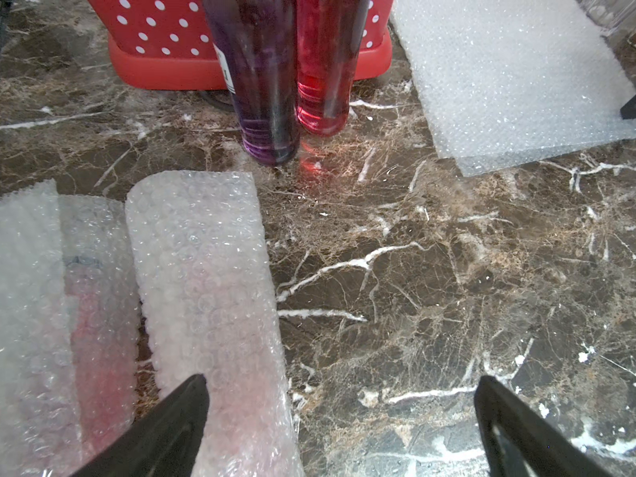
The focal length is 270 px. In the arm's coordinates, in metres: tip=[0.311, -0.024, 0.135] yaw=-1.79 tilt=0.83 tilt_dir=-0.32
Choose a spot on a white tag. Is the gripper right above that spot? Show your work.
White tag: pixel (222, 57)
Spot straight below the gripper: (324, 365)
Gap right in the image ≈ -0.073 m
Gap up in the image ≈ 0.171 m
Image right, in the arm's axes = (cos(yaw), sin(yaw)) = (cos(-1.79), sin(-1.79)) = (-0.217, -0.976)
Image up, in the arm's axes = (-sin(yaw), cos(yaw)) = (0.976, -0.217)
Move = gap right · image right + gap up · image up = -0.073 · (-0.217, -0.976) + 0.171 · (0.976, -0.217) = (0.183, 0.034) m
New position = tip + move = (0.311, -0.024) + (0.183, 0.034) = (0.494, 0.010) m
Distance to move = √(0.183² + 0.034²) = 0.186 m
Lined up (within 0.02 m)? 0.186 ≥ 0.02, so no
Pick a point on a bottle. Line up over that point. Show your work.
Bottle: pixel (330, 20)
Spot straight below the gripper: (324, 365)
Gap right in the image ≈ -0.006 m, ignoring height (the point only appears right of the landing spot because of the viewpoint)
Gap up in the image ≈ 0.206 m
Image right, in the arm's axes = (cos(yaw), sin(yaw)) = (cos(-1.79), sin(-1.79)) = (-0.217, -0.976)
Image up, in the arm's axes = (-sin(yaw), cos(yaw)) = (0.976, -0.217)
Move = gap right · image right + gap up · image up = -0.006 · (-0.217, -0.976) + 0.206 · (0.976, -0.217) = (0.202, -0.039) m
New position = tip + move = (0.311, -0.024) + (0.202, -0.039) = (0.513, -0.063) m
Distance to move = √(0.202² + (-0.039)²) = 0.206 m
Lined up before moving (within 0.02 m)? 0.206 ≥ 0.02, so no
